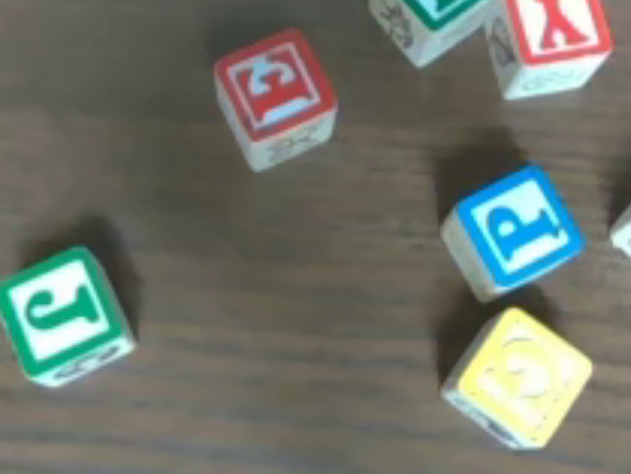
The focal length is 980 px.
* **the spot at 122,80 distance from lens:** 333 mm
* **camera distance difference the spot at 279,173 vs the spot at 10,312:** 44 mm
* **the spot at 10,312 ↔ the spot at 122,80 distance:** 92 mm
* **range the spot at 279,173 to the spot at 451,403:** 93 mm
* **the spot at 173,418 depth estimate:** 309 mm
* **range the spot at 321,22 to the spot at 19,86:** 106 mm
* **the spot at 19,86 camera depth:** 330 mm
